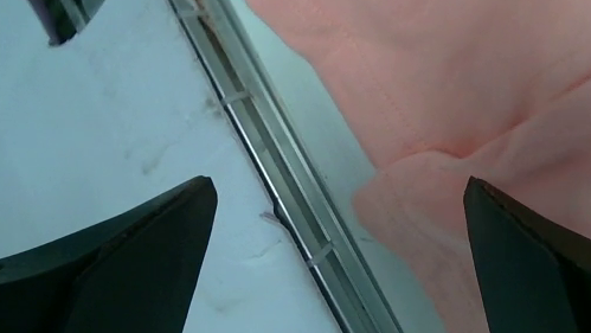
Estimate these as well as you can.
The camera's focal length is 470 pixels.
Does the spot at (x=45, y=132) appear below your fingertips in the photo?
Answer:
No.
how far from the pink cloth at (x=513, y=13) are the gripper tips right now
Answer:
That's about 3.5 in.
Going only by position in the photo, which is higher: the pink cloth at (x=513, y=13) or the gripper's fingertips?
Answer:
The pink cloth at (x=513, y=13) is higher in the photo.
